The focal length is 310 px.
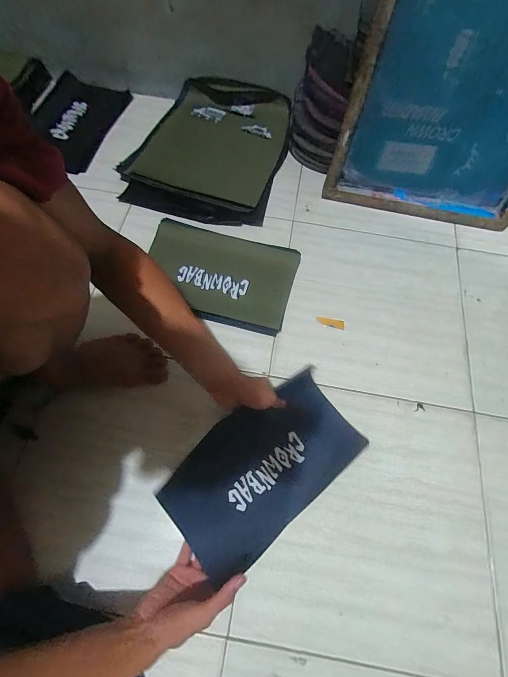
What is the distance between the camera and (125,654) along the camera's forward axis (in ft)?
1.135

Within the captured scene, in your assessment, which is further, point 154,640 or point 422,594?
point 422,594

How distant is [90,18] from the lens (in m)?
0.818

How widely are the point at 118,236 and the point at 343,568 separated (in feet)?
1.957

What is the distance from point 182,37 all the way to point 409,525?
1.209m

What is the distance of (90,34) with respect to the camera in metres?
0.838

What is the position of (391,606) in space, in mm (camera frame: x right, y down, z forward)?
(210, 410, 479)

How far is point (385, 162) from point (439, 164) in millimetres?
119

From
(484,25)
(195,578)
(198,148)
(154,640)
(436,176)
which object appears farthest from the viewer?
(198,148)

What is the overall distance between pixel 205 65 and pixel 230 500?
3.426ft

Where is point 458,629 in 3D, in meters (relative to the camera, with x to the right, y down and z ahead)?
(0.307, 0.438, 0.470)

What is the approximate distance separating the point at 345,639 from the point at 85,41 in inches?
56.68

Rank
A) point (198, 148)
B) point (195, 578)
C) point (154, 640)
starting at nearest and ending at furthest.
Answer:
point (154, 640), point (195, 578), point (198, 148)

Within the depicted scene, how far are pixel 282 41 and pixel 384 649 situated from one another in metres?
1.222

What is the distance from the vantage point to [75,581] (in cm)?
46.5

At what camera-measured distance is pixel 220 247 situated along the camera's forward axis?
70.3cm

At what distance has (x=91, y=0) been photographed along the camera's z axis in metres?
0.795

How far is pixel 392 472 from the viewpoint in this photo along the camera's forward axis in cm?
55.1

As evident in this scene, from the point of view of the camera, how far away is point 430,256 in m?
0.752

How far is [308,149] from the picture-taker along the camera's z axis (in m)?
0.789

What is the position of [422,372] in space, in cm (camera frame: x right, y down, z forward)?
(33.4, 6.8, 62.1)

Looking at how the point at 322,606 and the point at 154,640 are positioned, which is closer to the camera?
the point at 154,640
